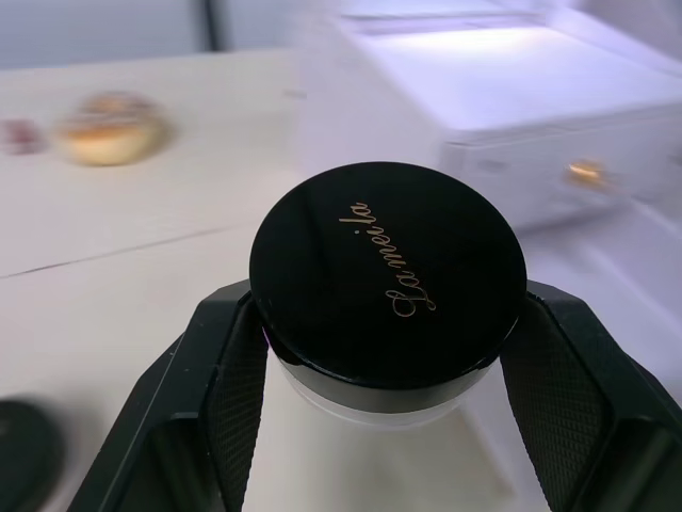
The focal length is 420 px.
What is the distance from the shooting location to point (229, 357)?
6.6 centimetres

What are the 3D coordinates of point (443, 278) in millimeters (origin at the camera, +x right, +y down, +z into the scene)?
(19, 4, 77)

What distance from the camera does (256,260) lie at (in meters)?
0.079

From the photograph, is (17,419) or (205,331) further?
(17,419)

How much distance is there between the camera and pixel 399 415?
77 millimetres

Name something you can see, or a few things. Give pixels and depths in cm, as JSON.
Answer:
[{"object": "compacts", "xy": [389, 289], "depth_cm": 7.6}]

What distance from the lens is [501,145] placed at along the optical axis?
173 millimetres

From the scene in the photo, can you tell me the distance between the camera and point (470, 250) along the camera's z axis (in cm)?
8.1

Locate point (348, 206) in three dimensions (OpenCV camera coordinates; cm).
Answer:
(0.2, -1.0, 8.8)

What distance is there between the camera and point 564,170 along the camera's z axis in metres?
0.194

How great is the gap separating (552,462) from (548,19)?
304 millimetres

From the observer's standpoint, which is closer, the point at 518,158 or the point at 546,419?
the point at 546,419

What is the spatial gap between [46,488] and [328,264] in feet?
0.587

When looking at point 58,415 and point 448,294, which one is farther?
point 58,415

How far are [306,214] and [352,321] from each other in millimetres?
26

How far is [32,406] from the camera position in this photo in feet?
0.639

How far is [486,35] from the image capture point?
0.282 m

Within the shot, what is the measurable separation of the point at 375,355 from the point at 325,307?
1.2cm
